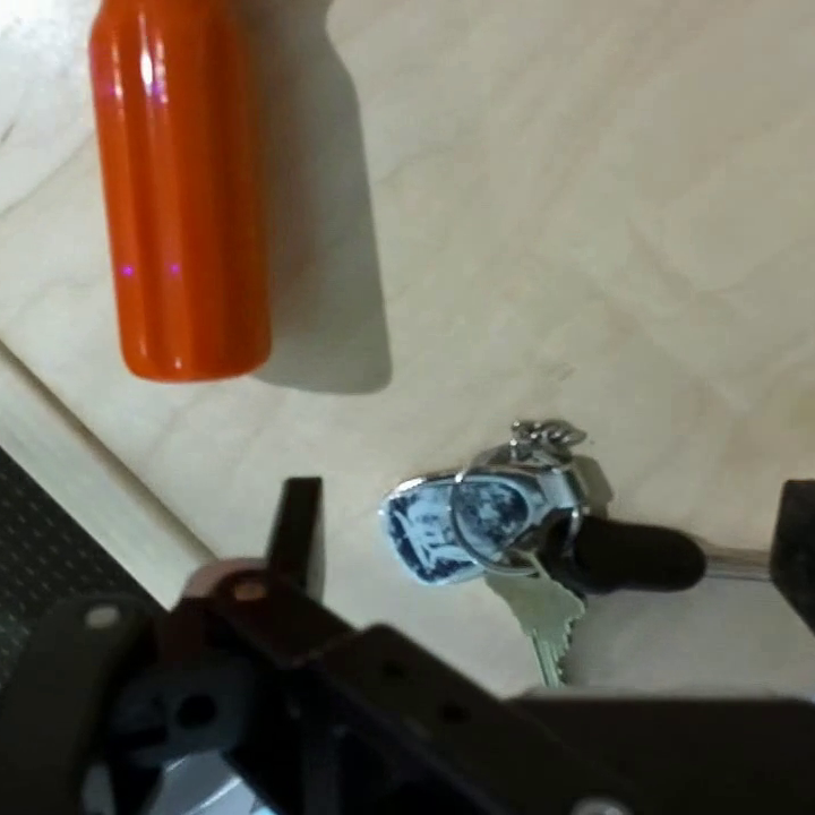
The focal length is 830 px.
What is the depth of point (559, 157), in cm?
16.0
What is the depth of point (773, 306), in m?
0.16
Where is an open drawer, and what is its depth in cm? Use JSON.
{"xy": [751, 284], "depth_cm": 16.3}
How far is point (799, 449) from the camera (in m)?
0.17
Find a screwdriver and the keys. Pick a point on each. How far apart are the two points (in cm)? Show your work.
Screwdriver: at (185, 204), depth ≈ 14.0 cm
Keys: at (507, 522), depth ≈ 17.8 cm
Difference in the image plane ≈ 8.4 cm
Depth difference = 17.8 - 14.0 = 3.8 cm
Total distance = √(difference in the image plane² + depth difference²) = √(8.4² + 3.8²) = 9.2 cm
